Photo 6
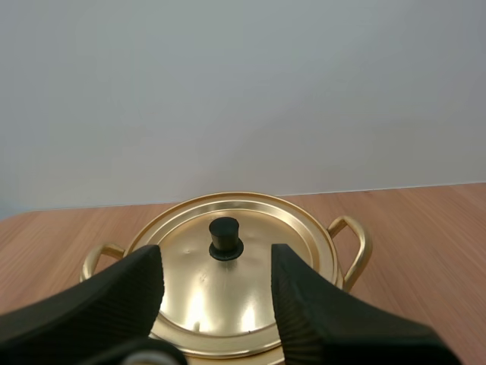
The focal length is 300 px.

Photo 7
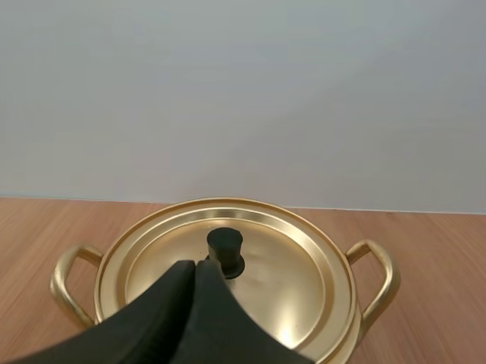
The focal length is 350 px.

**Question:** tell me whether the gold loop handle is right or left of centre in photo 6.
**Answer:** right

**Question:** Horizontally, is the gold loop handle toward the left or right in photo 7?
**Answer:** left

